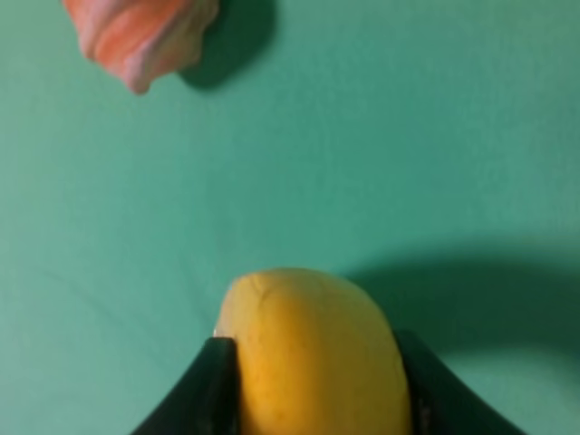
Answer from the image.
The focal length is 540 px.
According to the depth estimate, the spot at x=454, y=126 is 149 millimetres from the camera.
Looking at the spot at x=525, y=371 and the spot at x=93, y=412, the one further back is the spot at x=93, y=412.
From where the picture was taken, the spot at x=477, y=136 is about 146 millimetres away.
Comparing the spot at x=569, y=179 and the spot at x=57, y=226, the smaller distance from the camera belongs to the spot at x=569, y=179.
